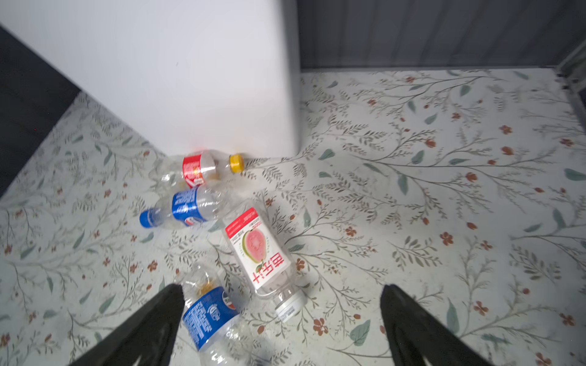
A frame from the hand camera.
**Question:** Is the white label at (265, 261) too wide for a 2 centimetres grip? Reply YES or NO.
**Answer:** YES

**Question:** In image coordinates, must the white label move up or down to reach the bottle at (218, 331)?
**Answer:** down

